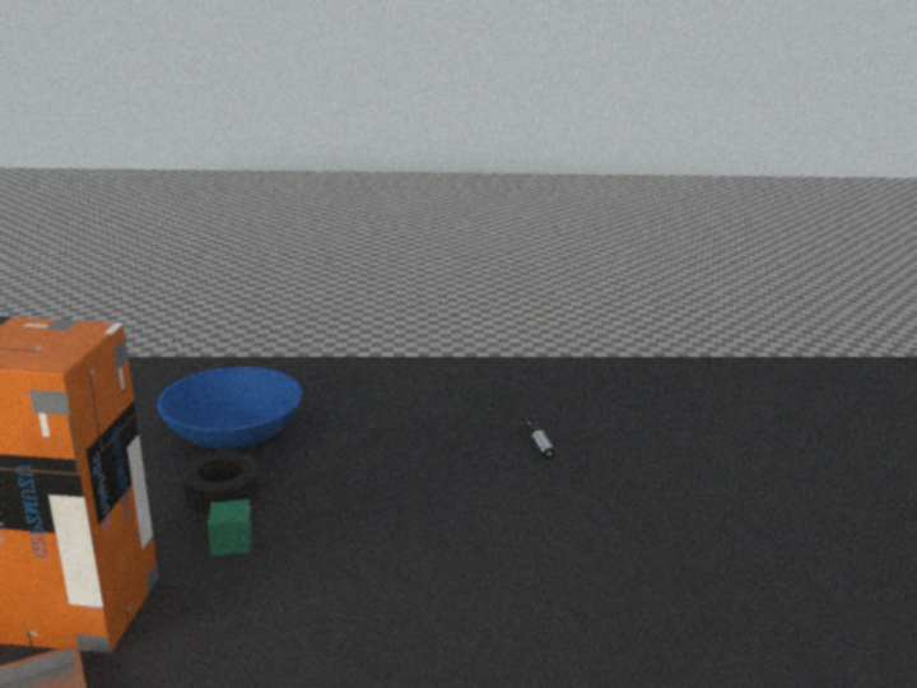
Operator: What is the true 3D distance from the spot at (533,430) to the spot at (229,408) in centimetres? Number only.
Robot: 25
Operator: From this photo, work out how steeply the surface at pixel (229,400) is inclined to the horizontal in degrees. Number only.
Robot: 42
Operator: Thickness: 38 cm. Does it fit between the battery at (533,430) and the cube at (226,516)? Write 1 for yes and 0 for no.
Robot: 0
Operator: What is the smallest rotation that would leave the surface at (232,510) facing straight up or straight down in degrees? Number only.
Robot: 0
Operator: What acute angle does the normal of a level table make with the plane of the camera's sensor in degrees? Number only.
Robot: 23
